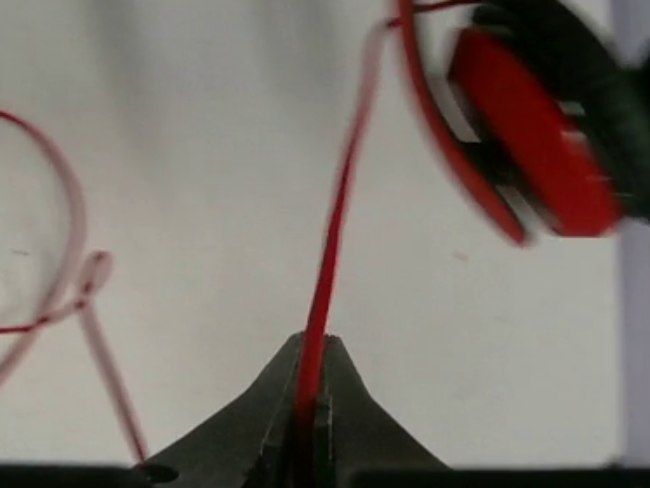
Please give distance of the surface at (59, 151) from the surface at (30, 299).
a: 7.6 cm b: 34.9 cm c: 16.3 cm
a

Would you say the surface at (30, 299) or the surface at (412, 188) is farther from the camera?
a: the surface at (412, 188) b: the surface at (30, 299)
a

Give me the depth of the surface at (504, 360).
a: 25.4 cm b: 96.8 cm c: 39.6 cm d: 62.0 cm
d

Please report the distance between the lens and the surface at (4, 143).
a: 15.8 cm b: 70.1 cm c: 33.3 cm d: 7.5 cm
c

Which has the larger distance to the camera, the surface at (59, 151) or the surface at (489, 455)?
a: the surface at (59, 151) b: the surface at (489, 455)
b

